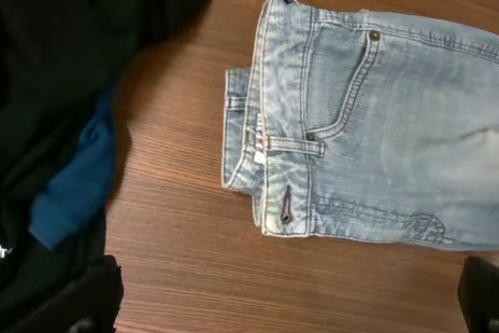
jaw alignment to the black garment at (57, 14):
left: 0.175 m, up: 0.049 m
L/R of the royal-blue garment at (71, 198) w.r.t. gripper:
left
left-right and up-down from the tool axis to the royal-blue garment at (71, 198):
left: 0.175 m, down: 0.083 m
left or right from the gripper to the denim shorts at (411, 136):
right
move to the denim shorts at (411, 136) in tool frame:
right: 0.112 m, down: 0.062 m, forward: 0.232 m
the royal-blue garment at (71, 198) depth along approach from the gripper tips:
0.157 m
